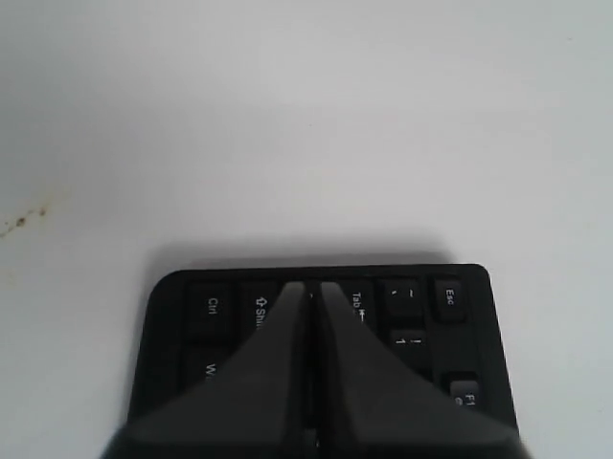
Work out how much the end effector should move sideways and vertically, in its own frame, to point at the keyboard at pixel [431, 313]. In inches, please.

Move the gripper 1.9 inches to the right and 1.2 inches down.

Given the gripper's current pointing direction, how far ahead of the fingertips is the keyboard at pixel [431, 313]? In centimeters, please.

About 6.1 centimeters.

